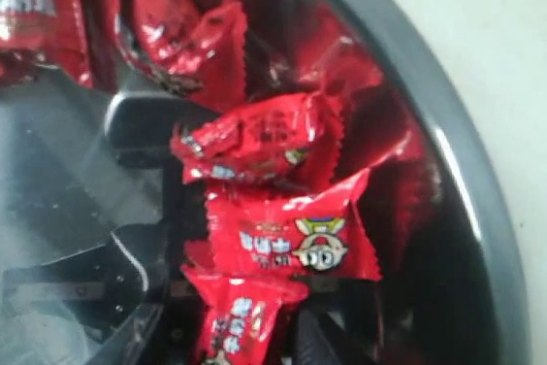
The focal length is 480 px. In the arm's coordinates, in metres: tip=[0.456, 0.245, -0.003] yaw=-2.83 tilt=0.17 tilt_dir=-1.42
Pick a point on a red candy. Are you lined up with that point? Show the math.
Red candy: pixel (263, 231)
Where the gripper would land: (232, 338)
Gap right in the picture ≈ 0.006 m
Gap up in the picture ≈ 0.029 m
Picture right, in the arm's axes = (cos(yaw), sin(yaw)) = (cos(-2.83), sin(-2.83)) = (-0.952, -0.307)
Picture up, in the arm's axes = (-sin(yaw), cos(yaw)) = (0.307, -0.952)
Move = gap right × picture right + gap up × picture up = 0.006 × (-0.952, -0.307) + 0.029 × (0.307, -0.952) = (0.003, -0.029) m
Target = tip + move = (0.456, 0.245) + (0.003, -0.029) = (0.459, 0.216) m
Length of the move = √(0.003² + (-0.029)²) = 0.029 m
Lined up (within 0.02 m)? 0.029 ≥ 0.02, so no
